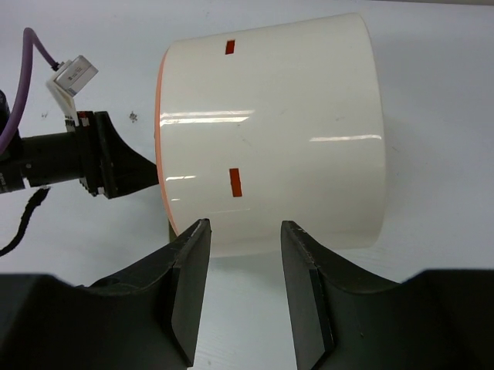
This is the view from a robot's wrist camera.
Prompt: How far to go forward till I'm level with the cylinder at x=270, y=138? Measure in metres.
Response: Approximately 0.087 metres.

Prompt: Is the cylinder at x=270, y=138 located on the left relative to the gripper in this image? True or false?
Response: False.

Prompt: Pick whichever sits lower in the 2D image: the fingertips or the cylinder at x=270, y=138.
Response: The fingertips.

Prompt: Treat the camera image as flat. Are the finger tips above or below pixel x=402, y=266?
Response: Above.

